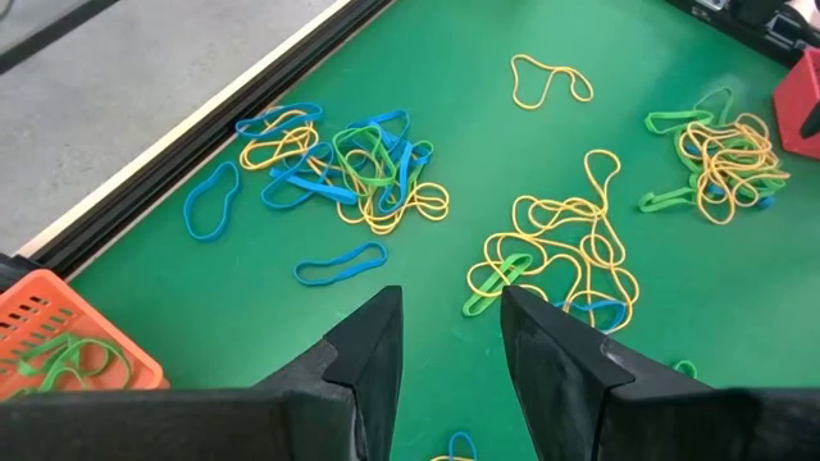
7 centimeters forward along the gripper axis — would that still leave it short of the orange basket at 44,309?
Yes

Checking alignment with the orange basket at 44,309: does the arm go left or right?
That's left.

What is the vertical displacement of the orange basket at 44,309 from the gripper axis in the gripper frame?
A correction of 9 centimeters down.

